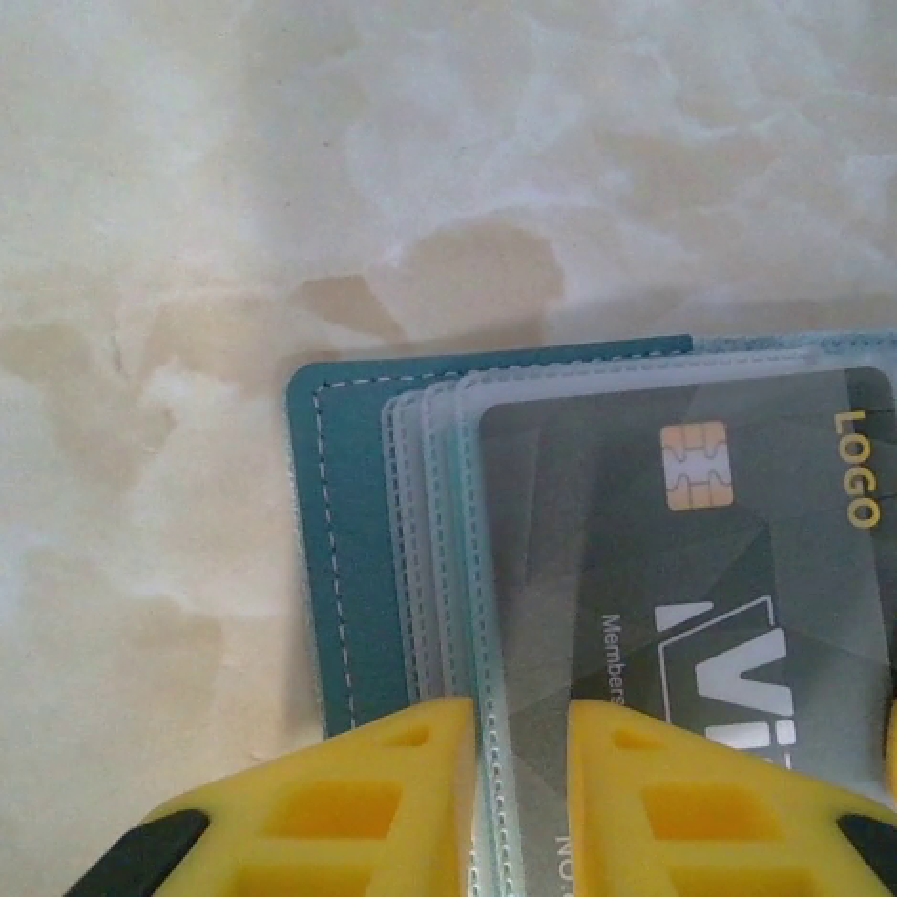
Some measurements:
Move the jaws to point at the card holder located at column 346, row 544: how far each way in millimetres? Return JSON. Count right and down as positive.
=> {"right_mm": -22, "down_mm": -21}
How far forward of the tool tip is the card holder located at column 346, row 544, along the tool axis in millimetres? Return JSON.
=> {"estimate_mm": 12}
